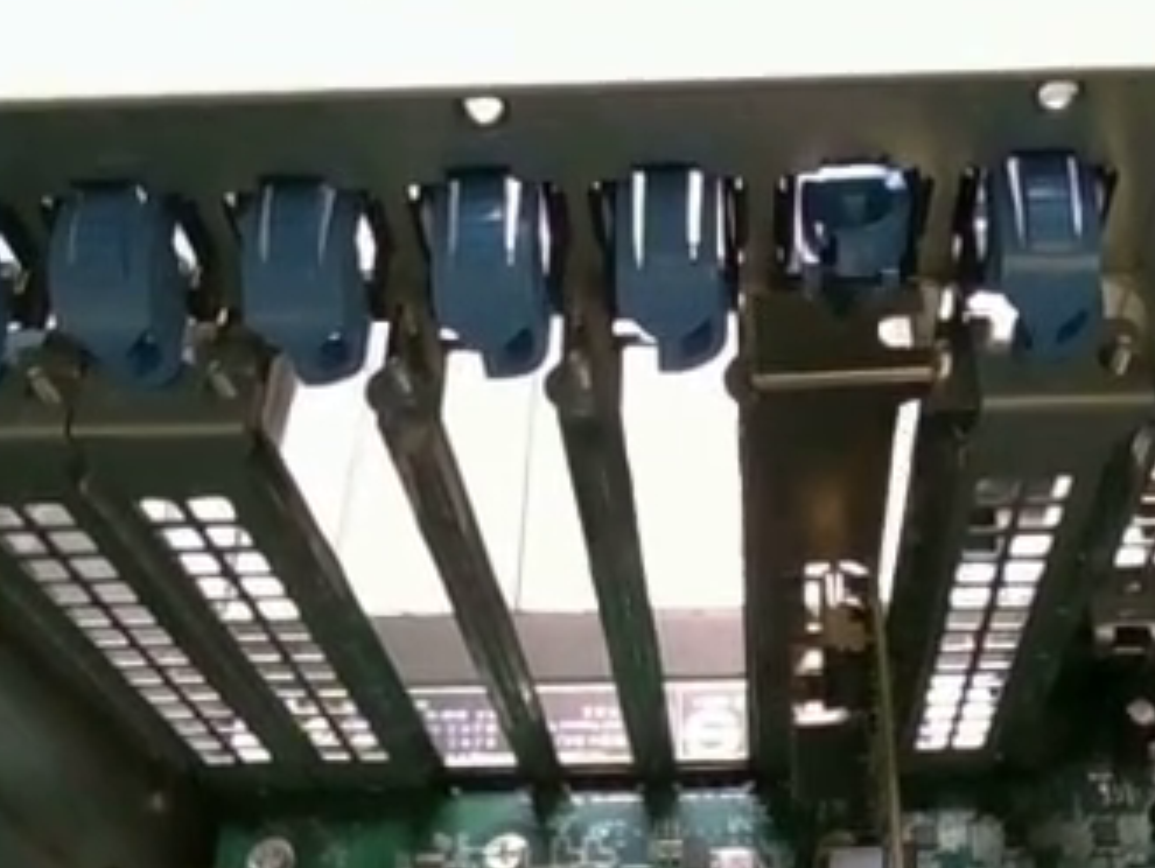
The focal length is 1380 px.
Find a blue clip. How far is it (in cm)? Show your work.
Location: (299, 225)
Endpoints: (297, 179), (309, 382)
Apparent span = sqrt((309 - 297)^2 + (382 - 179)^2) = 203 px
Physical span ≈ 2.2 cm
Distance from the camera = focal length * physical span / apparent span = 1380 * 2.2 / 203 = 15.0 cm
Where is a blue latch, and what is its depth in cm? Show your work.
Location: (673, 257)
Endpoints: (663, 170), (682, 369)
Apparent span = sqrt((682 - 663)^2 + (369 - 170)^2) = 200 px
Physical span ≈ 2.1 cm
Distance from the camera = focal length * physical span / apparent span = 1380 * 2.1 / 200 = 14.5 cm
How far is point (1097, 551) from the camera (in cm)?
18.5
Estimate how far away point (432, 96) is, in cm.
12.2
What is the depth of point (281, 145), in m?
0.141
